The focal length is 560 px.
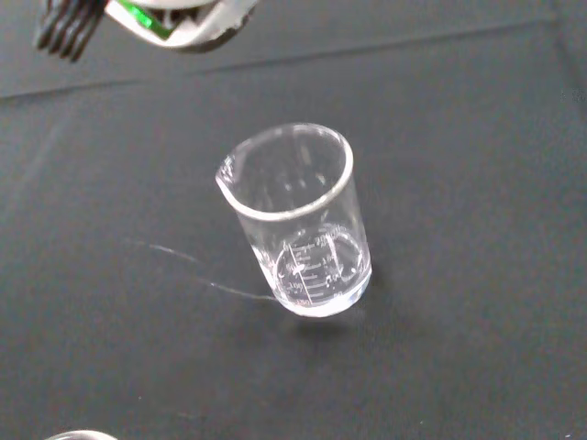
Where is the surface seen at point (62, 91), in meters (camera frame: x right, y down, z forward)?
(-0.234, -0.131, 0.568)

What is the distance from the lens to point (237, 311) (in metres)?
0.348

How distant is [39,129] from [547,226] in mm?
445

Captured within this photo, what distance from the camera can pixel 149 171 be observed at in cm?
45.6

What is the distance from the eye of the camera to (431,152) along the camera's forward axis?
1.308 feet

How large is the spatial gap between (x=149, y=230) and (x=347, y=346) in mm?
179

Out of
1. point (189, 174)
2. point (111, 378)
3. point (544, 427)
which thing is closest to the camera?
point (544, 427)

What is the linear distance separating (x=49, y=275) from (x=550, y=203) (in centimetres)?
34.2

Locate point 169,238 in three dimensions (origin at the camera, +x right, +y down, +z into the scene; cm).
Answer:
(-9.1, 1.3, 40.2)

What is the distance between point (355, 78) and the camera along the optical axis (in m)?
0.475

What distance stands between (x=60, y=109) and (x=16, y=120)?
4.7cm

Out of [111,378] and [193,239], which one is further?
[193,239]

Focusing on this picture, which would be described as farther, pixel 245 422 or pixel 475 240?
pixel 475 240

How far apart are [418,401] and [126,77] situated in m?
0.425

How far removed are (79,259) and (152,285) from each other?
0.070 meters

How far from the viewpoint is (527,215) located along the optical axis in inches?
13.60

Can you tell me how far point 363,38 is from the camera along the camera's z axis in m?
0.510

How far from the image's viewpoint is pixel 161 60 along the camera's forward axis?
564mm

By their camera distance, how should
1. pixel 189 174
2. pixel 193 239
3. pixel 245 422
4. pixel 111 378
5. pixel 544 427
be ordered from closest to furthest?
pixel 544 427
pixel 245 422
pixel 111 378
pixel 193 239
pixel 189 174

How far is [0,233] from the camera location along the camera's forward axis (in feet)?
1.469

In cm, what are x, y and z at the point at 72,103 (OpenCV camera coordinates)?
(-21.7, -11.5, 54.9)

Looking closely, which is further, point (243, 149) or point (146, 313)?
point (146, 313)

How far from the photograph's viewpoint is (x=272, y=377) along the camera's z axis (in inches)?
12.35
